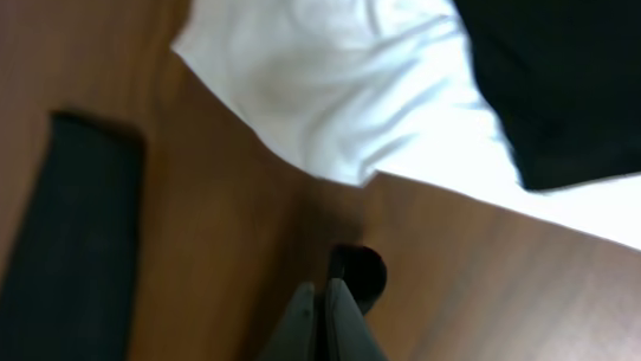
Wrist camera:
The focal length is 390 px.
Measured from the camera, the spot at pixel 302,113 is 237 millimetres away.
The spot at pixel 183,188 and the spot at pixel 239,66 sit about 93 millimetres from each other.
The vector from the spot at pixel 32,178 to the spot at pixel 82,64 has a length of 103 millimetres.
The spot at pixel 32,178 has a depth from the camera of 313 millimetres.
The distance from the camera to the spot at pixel 82,64 minus the distance to the spot at pixel 239,66 comes out to 45 millimetres.
